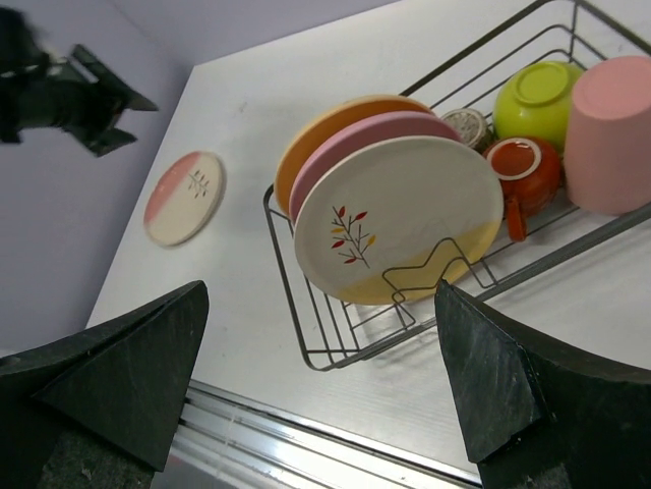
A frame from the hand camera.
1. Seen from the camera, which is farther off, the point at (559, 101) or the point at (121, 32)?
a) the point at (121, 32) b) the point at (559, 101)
a
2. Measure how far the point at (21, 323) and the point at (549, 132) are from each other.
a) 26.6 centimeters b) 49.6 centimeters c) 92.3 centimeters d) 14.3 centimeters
c
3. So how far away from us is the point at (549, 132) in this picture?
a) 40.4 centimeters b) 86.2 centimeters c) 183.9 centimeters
a
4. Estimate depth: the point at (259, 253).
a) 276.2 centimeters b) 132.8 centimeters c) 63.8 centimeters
c
